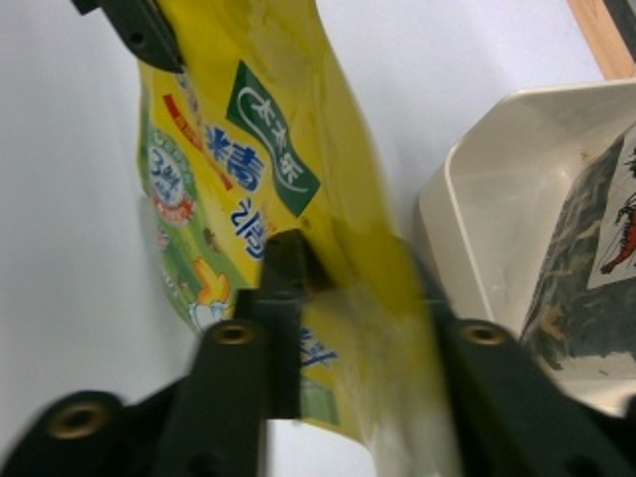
Operator: Does the camera see the bin located at column 474, row 209 from a shorter distance than the pouch located at column 235, row 169? Write 1 for yes and 0 for no.
Robot: 0
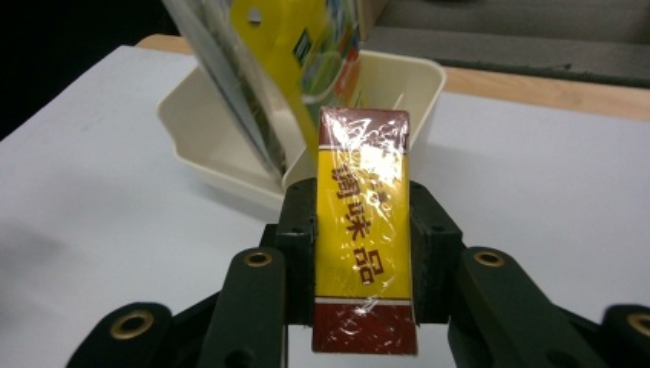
Operator: Does the camera see the yellow-and-red seasoning box located at column 362, row 230 from a shorter distance than point column 278, row 74? Write 1 for yes and 0 for no.
Robot: 1
